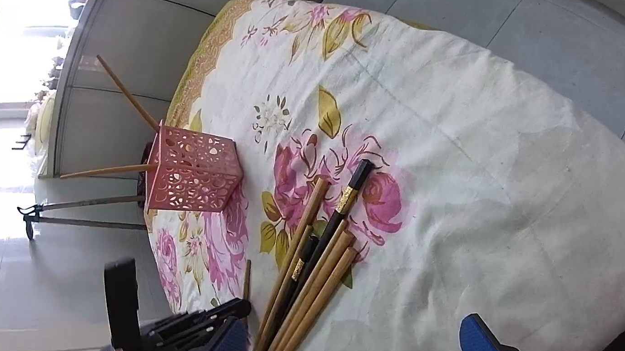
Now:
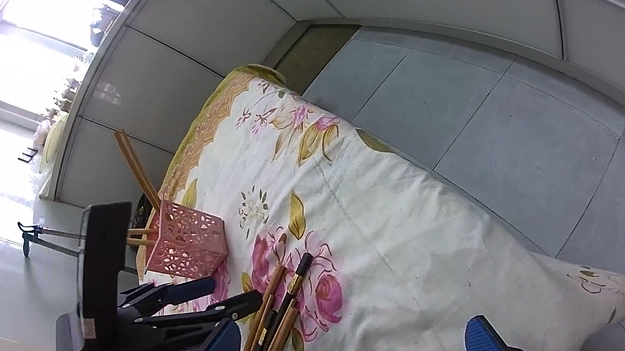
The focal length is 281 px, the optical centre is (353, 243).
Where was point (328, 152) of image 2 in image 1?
[361, 38]
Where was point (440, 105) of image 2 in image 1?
[461, 20]
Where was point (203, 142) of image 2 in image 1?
[204, 72]
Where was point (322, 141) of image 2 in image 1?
[352, 30]
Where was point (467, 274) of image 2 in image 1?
[564, 157]
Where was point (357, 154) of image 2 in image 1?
[400, 36]
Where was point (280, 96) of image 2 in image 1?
[290, 4]
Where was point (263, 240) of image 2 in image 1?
[286, 149]
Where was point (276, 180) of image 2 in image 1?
[296, 81]
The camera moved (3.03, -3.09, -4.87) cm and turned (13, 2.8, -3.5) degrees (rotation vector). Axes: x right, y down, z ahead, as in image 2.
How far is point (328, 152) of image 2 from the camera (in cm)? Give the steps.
In image 1: (361, 38)
Lens distortion: too large to triangulate
Depth: about 26.6 cm
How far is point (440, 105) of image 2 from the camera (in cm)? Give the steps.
In image 1: (461, 20)
Lens distortion: too large to triangulate
Depth: about 56.8 cm
